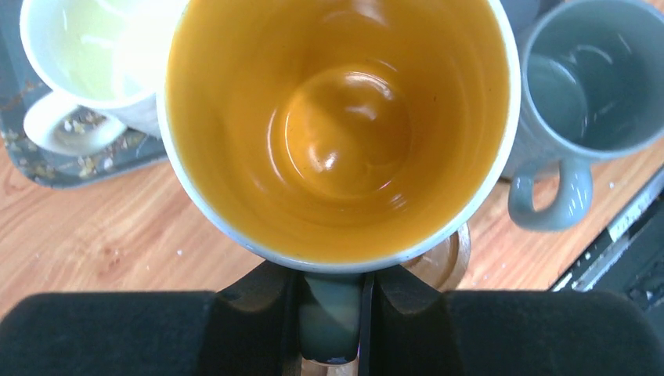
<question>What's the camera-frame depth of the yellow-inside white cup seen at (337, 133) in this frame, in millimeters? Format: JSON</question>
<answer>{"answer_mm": 159}</answer>
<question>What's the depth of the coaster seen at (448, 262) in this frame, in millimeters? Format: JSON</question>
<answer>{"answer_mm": 263}</answer>
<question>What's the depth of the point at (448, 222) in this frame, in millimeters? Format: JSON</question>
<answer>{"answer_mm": 82}</answer>
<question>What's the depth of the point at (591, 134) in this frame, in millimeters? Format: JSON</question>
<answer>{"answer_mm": 239}</answer>
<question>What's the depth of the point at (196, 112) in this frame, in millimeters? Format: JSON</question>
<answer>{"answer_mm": 99}</answer>
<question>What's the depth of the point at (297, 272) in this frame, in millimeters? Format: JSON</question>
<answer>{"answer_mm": 92}</answer>
